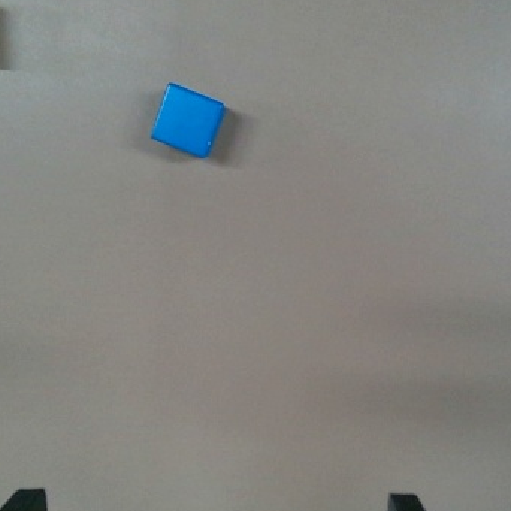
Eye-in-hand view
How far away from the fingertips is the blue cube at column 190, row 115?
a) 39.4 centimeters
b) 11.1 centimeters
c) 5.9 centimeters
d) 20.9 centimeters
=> a
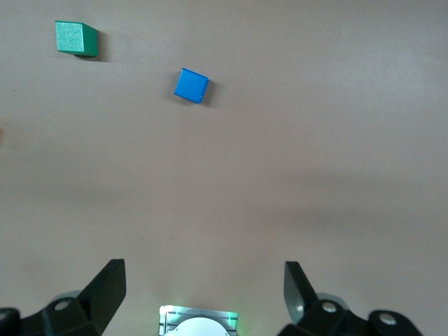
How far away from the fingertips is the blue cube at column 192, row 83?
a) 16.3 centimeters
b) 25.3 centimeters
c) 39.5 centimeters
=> c
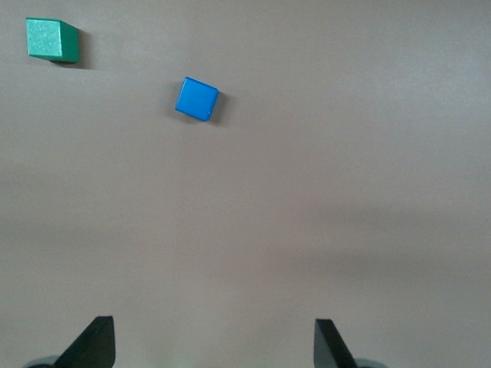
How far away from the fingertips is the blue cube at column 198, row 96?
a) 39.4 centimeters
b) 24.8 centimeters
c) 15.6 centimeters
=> a
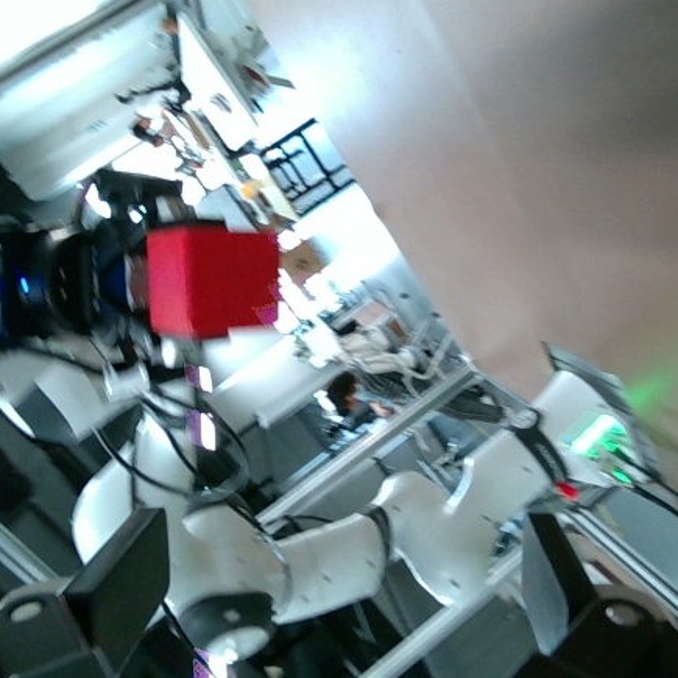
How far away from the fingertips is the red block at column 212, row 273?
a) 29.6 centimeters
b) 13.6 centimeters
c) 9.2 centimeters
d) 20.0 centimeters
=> b
